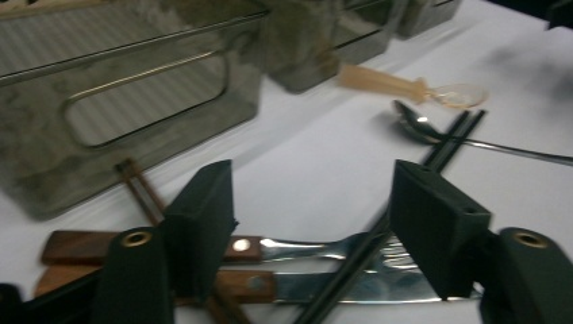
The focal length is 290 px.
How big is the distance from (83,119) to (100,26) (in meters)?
0.145

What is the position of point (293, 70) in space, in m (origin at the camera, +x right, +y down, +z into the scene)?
(0.006, -0.072, 0.232)

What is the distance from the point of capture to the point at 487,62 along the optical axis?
339 mm

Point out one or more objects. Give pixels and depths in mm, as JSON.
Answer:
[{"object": "fork", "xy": [318, 246], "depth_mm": 156}, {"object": "black chopsticks", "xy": [441, 147], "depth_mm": 218}, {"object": "knife", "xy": [385, 288], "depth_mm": 145}]

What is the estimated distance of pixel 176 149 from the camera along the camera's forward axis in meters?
0.181

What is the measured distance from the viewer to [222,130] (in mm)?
202

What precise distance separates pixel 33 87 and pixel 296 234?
5.21 inches

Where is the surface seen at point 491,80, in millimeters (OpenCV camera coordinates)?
(221, -88, 313)

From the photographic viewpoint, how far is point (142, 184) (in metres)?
0.161

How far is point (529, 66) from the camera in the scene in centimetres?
34.6

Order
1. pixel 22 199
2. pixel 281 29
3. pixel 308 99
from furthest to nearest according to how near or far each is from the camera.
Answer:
1. pixel 308 99
2. pixel 281 29
3. pixel 22 199

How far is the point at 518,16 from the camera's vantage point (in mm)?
458

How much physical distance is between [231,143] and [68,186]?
94 millimetres

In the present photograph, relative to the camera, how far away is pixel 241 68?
178 millimetres

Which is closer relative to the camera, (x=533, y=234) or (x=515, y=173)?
(x=533, y=234)

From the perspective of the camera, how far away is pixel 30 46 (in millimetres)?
244

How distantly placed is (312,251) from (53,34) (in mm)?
295
